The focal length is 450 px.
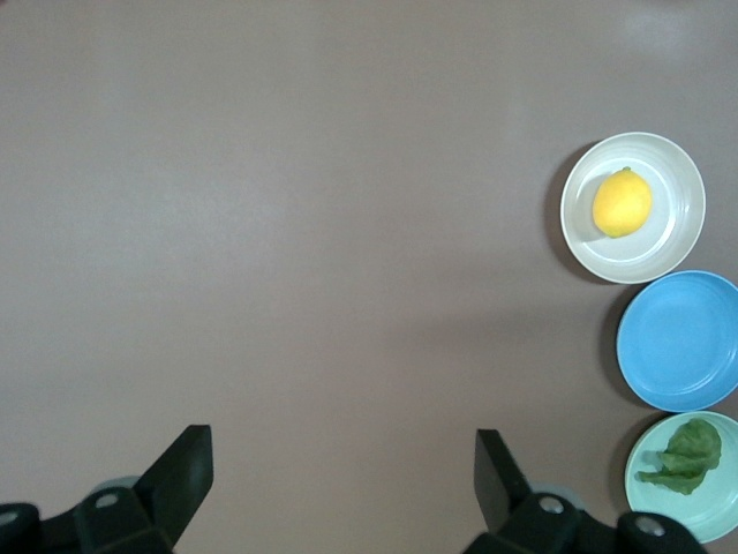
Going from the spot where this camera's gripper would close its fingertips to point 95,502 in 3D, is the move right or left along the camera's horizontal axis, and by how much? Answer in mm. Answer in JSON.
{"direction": "left", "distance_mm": 55}

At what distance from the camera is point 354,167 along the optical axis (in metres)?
0.584

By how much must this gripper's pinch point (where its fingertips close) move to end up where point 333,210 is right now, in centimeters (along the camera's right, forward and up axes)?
(-4.1, 42.4, 15.6)

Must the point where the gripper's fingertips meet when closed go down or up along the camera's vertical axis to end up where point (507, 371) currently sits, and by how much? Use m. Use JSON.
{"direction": "down", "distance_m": 0.062}

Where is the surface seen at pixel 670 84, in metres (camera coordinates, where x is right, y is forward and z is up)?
(0.401, 0.596, 0.265)

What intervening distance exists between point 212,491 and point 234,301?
0.879 ft

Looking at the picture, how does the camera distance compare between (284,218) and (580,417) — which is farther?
(580,417)

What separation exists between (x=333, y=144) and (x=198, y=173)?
0.178 metres

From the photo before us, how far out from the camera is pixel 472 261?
1.985 ft

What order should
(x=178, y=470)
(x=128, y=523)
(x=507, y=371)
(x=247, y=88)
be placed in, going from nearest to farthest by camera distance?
(x=128, y=523) < (x=178, y=470) < (x=247, y=88) < (x=507, y=371)

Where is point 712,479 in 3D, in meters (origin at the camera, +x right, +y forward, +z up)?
(0.486, 0.636, -0.283)

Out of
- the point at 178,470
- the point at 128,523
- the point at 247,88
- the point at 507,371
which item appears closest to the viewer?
the point at 128,523

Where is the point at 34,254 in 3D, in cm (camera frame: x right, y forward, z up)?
(-43.8, 57.3, 3.6)

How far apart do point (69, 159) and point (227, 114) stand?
20.9 cm

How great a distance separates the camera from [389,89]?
0.577 metres

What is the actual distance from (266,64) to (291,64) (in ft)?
0.101

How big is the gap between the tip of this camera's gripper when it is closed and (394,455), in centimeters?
49.7

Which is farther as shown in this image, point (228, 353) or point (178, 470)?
point (228, 353)

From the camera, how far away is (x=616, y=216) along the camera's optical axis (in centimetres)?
54.7

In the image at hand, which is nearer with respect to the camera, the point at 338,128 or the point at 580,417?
the point at 338,128

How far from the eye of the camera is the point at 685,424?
629mm

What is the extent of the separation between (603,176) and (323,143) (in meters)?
0.375

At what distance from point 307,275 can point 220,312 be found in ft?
0.410

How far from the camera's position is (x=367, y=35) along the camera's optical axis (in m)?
0.569

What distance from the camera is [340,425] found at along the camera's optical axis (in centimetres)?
61.7

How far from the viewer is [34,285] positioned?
0.577 meters

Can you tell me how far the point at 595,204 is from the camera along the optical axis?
1.872 ft
